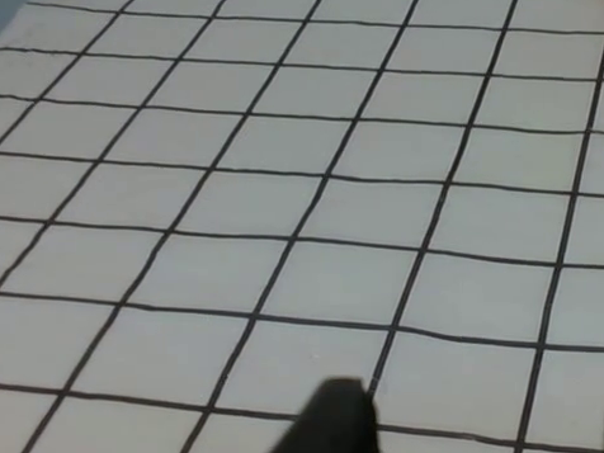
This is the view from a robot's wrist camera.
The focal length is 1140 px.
* **farther from camera (the spot at x=13, y=184 vs the spot at x=180, y=286):** the spot at x=13, y=184
* **distance from camera to the spot at x=17, y=116:** 48.8 cm
* **camera depth of the spot at x=178, y=43:** 52.3 cm
* **depth at the spot at x=289, y=18:** 53.1 cm
* **estimated 3D distance, the spot at x=289, y=18 to the spot at x=13, y=184:** 15.4 cm
* **Distance (the spot at x=180, y=286, the spot at x=254, y=287):** 2.5 cm
* **distance from camera to the spot at x=254, y=287:** 38.1 cm
* **point-to-point distance the spot at x=17, y=116–the spot at x=121, y=339:** 15.5 cm
